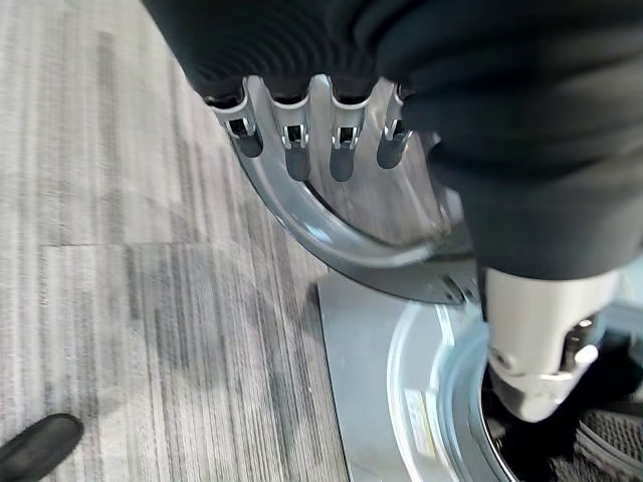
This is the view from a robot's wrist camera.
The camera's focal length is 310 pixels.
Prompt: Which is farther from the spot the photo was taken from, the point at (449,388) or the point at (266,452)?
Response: the point at (266,452)

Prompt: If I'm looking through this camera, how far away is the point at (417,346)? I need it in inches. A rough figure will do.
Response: 19 in

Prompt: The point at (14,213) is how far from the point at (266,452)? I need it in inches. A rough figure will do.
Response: 24 in

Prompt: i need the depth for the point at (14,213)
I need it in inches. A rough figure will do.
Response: 20 in

